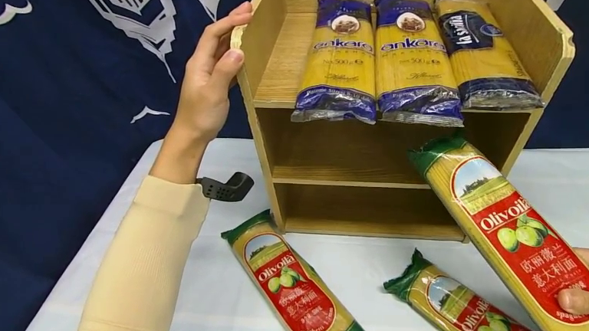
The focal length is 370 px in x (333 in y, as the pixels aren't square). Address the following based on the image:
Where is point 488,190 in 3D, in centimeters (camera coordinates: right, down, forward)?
(20.4, 3.0, 37.0)

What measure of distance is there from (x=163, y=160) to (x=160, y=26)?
1.178 ft

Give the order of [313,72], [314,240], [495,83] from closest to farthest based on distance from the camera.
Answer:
[495,83] < [313,72] < [314,240]

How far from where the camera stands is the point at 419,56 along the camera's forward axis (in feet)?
1.289

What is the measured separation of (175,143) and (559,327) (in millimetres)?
417

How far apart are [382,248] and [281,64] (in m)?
0.362

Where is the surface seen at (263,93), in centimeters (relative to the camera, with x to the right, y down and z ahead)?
(-3.4, -9.1, 41.6)

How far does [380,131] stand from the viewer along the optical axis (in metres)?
0.581

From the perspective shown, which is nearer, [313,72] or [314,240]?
[313,72]

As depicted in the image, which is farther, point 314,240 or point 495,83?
point 314,240

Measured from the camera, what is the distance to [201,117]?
1.218ft

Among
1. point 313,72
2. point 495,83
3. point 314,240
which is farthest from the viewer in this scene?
point 314,240

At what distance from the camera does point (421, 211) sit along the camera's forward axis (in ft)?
2.055

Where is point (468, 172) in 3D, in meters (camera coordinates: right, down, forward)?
(0.185, 0.009, 0.374)

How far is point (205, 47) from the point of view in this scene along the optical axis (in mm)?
369

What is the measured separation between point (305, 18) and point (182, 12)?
0.638 feet

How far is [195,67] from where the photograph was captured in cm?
37.4

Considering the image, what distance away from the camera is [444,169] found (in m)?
0.387

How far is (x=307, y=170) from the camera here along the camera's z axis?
522mm

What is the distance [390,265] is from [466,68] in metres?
0.356

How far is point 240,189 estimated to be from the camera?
0.422 metres

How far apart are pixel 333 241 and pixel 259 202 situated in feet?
0.532
